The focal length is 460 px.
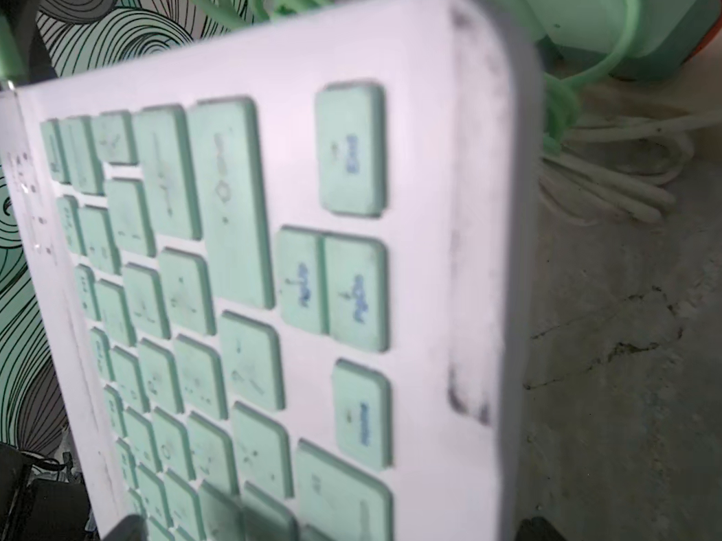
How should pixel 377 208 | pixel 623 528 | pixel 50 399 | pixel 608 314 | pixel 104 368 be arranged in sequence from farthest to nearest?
pixel 50 399, pixel 608 314, pixel 623 528, pixel 104 368, pixel 377 208

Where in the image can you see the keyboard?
(296, 301)

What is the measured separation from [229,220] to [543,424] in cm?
14.2

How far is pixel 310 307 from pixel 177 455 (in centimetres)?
6.2

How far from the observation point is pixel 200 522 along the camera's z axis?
105 millimetres

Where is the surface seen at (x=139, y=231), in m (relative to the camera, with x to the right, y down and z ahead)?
(-0.043, -0.007, 0.087)

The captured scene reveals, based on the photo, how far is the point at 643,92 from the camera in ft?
0.503

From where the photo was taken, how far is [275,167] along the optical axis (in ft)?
0.204

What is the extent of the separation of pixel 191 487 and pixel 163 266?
51 mm

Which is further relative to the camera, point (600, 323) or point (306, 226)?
point (600, 323)

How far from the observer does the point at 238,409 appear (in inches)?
3.15

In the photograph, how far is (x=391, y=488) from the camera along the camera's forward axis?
64mm

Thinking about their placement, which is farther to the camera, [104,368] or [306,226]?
[104,368]

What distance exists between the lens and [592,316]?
6.75 inches

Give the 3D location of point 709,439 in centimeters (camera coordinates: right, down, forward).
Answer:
(9.5, 4.4, 13.5)

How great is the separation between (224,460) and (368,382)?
0.045 meters

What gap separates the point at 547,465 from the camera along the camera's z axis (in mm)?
162

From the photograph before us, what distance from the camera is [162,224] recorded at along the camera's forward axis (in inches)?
3.21
